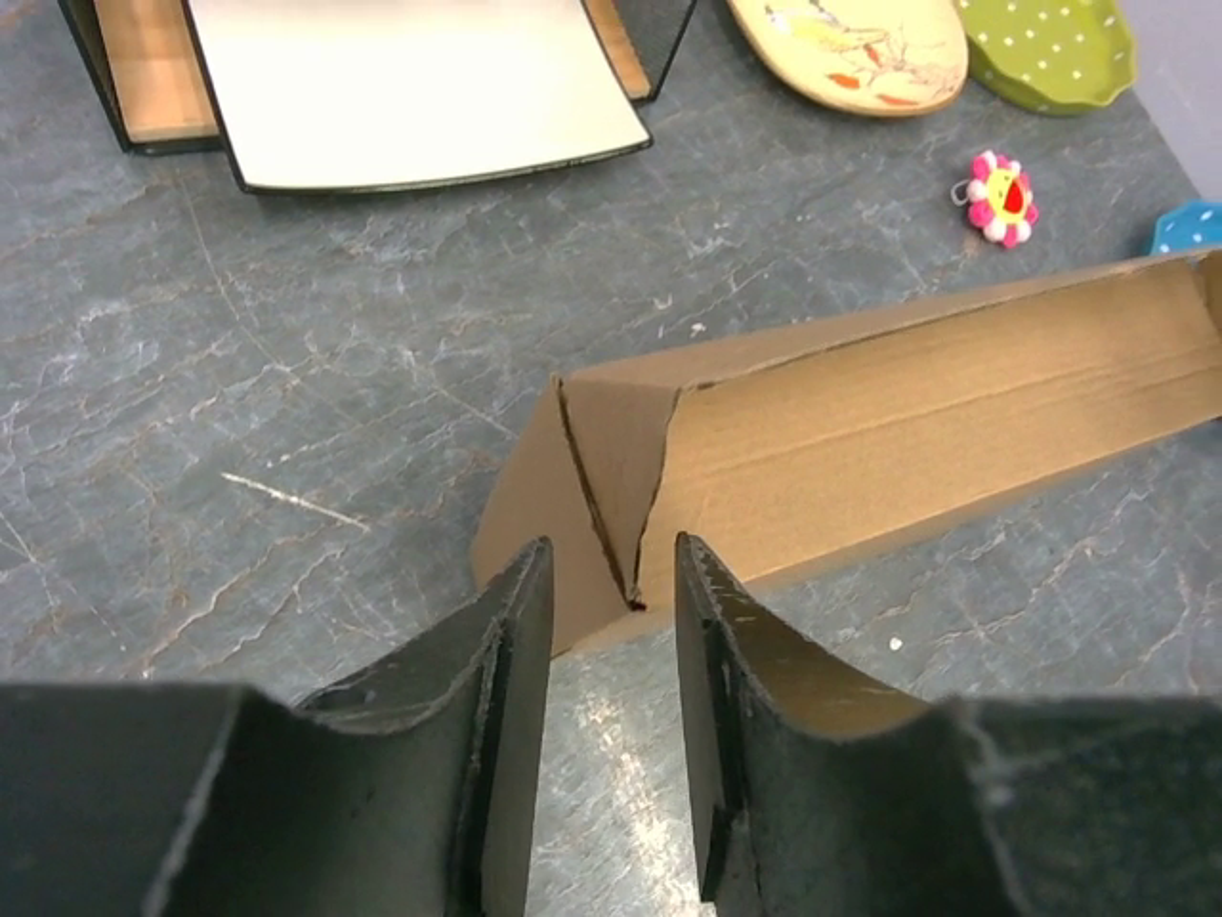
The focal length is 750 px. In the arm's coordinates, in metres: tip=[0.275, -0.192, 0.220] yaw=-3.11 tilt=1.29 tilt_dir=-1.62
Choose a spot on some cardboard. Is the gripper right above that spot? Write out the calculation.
Cardboard: pixel (825, 444)
Going straight down, the gripper lands at: (572, 596)
Offset right in the picture ≈ 0.063 m
Offset up in the picture ≈ 0.039 m
Picture right, in the arm's axes = (cos(yaw), sin(yaw)) = (cos(-3.11), sin(-3.11)) = (-1.000, -0.032)
Picture up, in the arm's axes = (-sin(yaw), cos(yaw)) = (0.032, -1.000)
Move = offset right × picture right + offset up × picture up = 0.063 × (-1.000, -0.032) + 0.039 × (0.032, -1.000) = (-0.062, -0.041) m
Target = tip + move = (0.275, -0.192) + (-0.062, -0.041) = (0.213, -0.233) m
Distance to move = √((-0.062)² + (-0.041)²) = 0.074 m
Lined up (within 0.02 m)? 0.074 ≥ 0.02, so no
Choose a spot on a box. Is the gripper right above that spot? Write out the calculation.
Box: pixel (138, 46)
Going straight down, the gripper lands at: (572, 596)
Offset right in the picture ≈ -0.199 m
Offset up in the picture ≈ 0.292 m
Picture right, in the arm's axes = (cos(yaw), sin(yaw)) = (cos(-3.11), sin(-3.11)) = (-1.000, -0.032)
Picture up, in the arm's axes = (-sin(yaw), cos(yaw)) = (0.032, -1.000)
Move = offset right × picture right + offset up × picture up = -0.199 × (-1.000, -0.032) + 0.292 × (0.032, -1.000) = (0.208, -0.286) m
Target = tip + move = (0.275, -0.192) + (0.208, -0.286) = (0.483, -0.478) m
Distance to move = √(0.208² + (-0.286)²) = 0.354 m
Lined up (within 0.02 m)? 0.354 ≥ 0.02, so no
